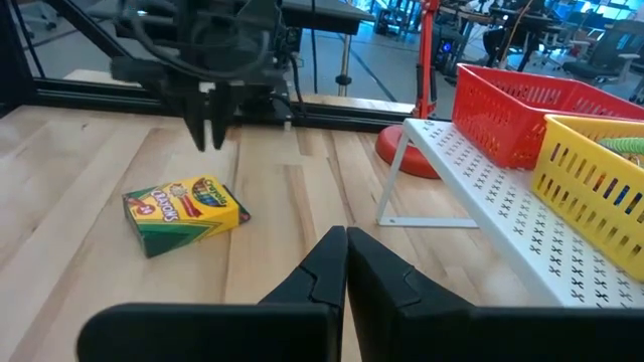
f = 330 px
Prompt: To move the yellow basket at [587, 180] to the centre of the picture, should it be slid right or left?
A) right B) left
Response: B)

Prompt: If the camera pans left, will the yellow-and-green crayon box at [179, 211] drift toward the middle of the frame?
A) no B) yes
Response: B)

